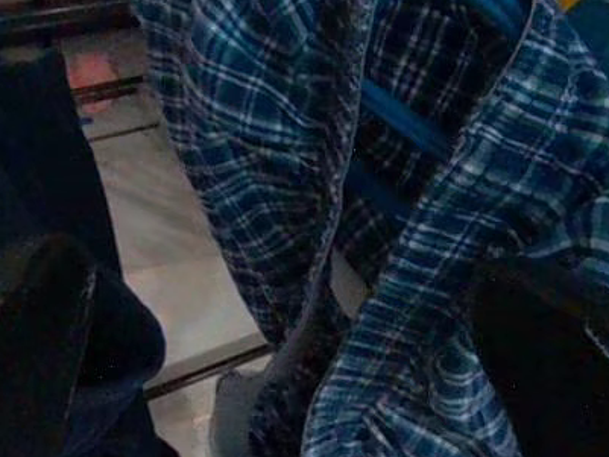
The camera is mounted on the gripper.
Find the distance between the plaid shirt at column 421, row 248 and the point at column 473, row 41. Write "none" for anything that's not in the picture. 8.2 cm
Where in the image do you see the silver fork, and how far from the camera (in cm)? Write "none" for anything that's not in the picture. none
